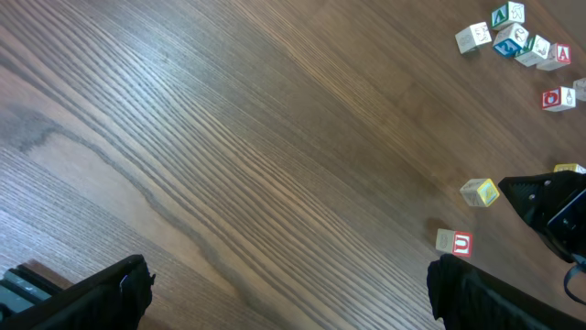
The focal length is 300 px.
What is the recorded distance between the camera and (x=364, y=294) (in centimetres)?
37.5

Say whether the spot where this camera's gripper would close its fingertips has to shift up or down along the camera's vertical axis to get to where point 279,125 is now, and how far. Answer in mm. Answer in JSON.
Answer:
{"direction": "up", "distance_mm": 83}

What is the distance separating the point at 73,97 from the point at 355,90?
32.8 centimetres

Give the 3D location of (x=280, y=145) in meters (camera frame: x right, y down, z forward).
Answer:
(-0.016, -0.025, 0.363)

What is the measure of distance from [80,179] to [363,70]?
360 mm

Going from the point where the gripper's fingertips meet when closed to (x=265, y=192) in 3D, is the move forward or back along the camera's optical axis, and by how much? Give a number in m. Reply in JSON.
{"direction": "forward", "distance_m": 0.258}

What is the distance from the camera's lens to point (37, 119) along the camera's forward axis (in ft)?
0.98

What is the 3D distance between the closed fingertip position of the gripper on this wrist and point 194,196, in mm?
261

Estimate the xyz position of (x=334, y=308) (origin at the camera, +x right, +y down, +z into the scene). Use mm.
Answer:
(50, 175, 363)

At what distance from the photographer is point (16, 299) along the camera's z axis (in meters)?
0.27

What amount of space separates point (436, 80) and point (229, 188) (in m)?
0.33

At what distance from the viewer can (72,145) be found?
305 millimetres

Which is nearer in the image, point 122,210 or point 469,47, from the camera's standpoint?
point 122,210

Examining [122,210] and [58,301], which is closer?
[58,301]

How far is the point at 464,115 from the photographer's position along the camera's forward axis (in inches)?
17.41

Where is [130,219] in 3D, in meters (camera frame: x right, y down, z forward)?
(-0.173, 0.057, 0.313)

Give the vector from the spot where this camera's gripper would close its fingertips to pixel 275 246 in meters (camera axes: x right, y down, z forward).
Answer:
(-0.021, 0.061, 0.256)

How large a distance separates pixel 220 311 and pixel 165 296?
6.1 cm

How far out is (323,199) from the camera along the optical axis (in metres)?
0.37

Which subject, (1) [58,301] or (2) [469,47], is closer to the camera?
(1) [58,301]

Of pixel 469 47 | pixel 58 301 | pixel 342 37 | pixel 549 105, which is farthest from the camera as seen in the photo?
pixel 549 105

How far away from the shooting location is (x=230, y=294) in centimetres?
33.3

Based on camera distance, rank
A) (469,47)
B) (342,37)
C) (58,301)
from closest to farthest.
1. (58,301)
2. (342,37)
3. (469,47)

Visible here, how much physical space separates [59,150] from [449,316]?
14.28 inches

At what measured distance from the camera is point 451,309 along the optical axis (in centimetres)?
8.6

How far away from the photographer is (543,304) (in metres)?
0.06

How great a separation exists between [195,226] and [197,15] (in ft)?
0.81
